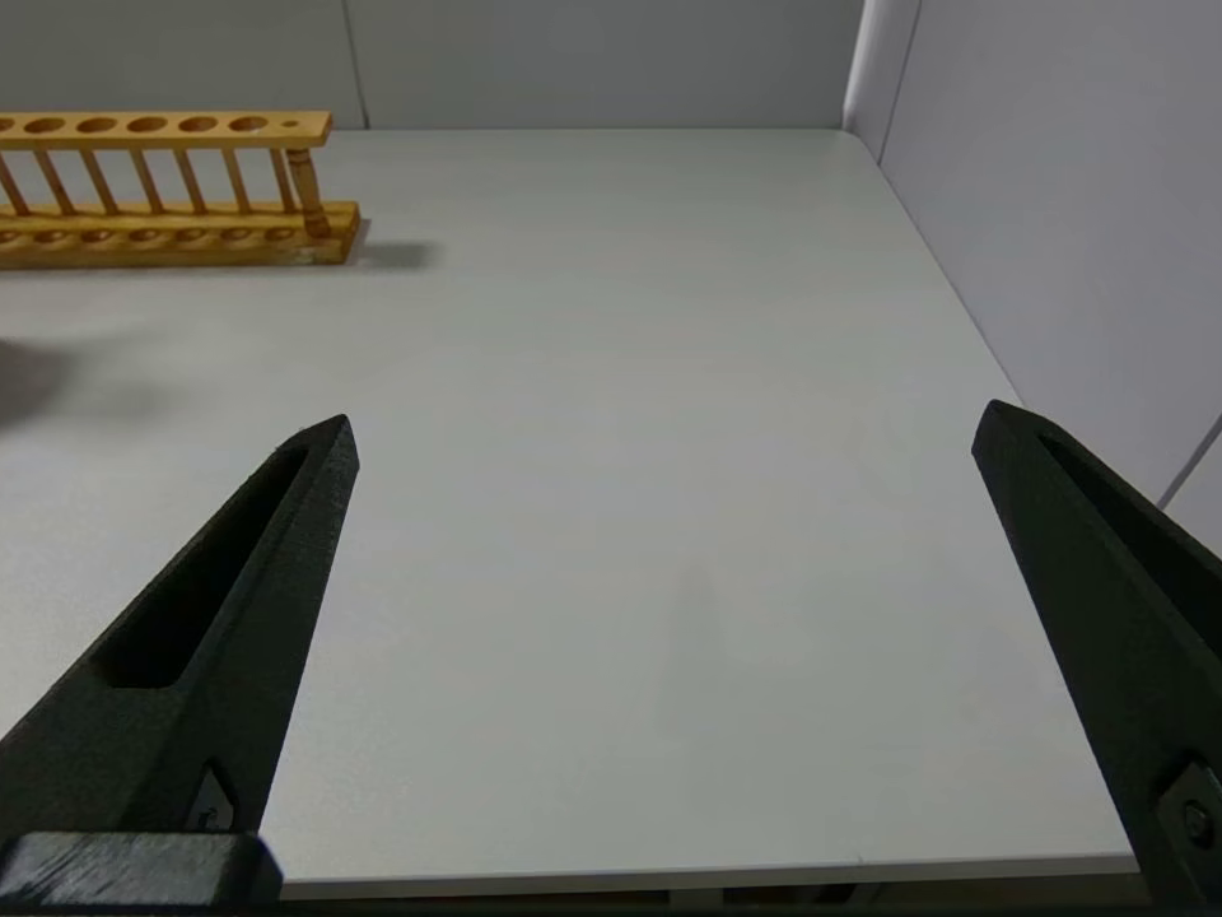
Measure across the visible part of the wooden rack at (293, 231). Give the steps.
Actual size: about 9.4 cm
Edge pixels: (120, 113), (121, 265)
Size in the image = sqrt((121 - 120)^2 + (265 - 113)^2) = 152 px
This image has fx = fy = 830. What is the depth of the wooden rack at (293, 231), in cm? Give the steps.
Depth = focal length * actual size / size in the image = 830 * 9.4 / 152 = 51.3 cm
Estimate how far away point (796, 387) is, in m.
0.47
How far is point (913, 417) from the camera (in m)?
0.46
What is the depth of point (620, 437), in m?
0.43
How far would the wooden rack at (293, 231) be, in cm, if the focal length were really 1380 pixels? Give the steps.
Depth = focal length * actual size / size in the image = 1380 * 9.4 / 152 = 85.3 cm
